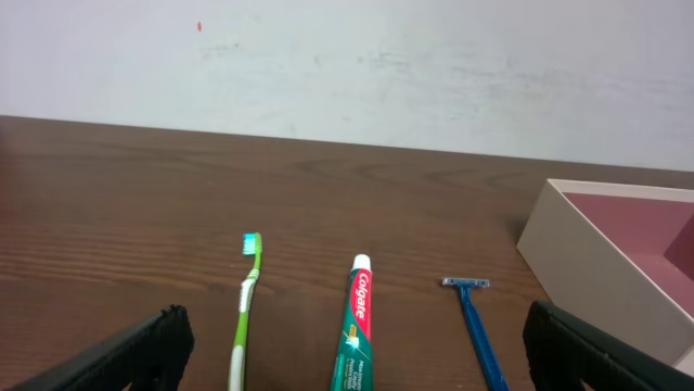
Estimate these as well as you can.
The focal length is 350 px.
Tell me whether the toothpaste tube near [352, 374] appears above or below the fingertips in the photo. below
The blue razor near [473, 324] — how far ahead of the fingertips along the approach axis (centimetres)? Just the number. 15.1
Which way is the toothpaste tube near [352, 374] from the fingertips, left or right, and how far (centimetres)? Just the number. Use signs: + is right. 0.3
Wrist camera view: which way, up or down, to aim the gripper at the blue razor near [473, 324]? down
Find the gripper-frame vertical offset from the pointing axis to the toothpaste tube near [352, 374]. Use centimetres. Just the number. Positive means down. 14.7
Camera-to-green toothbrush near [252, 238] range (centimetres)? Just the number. 37.4
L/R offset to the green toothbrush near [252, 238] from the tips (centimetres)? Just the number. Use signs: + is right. -10.4
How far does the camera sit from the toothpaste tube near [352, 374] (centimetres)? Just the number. 24.5
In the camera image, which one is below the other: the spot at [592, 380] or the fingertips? the spot at [592, 380]
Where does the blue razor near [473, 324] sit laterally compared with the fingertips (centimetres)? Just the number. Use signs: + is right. 10.6
